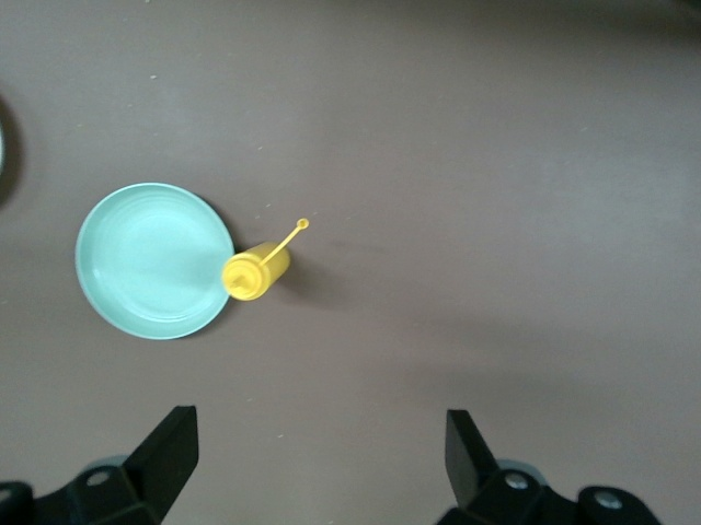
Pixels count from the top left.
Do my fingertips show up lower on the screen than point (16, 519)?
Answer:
no
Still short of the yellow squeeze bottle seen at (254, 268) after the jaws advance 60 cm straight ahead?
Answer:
no
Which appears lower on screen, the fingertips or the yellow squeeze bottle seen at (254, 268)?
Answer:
the fingertips
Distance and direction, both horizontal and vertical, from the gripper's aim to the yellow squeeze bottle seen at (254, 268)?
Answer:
left 8.1 cm, then up 2.8 cm
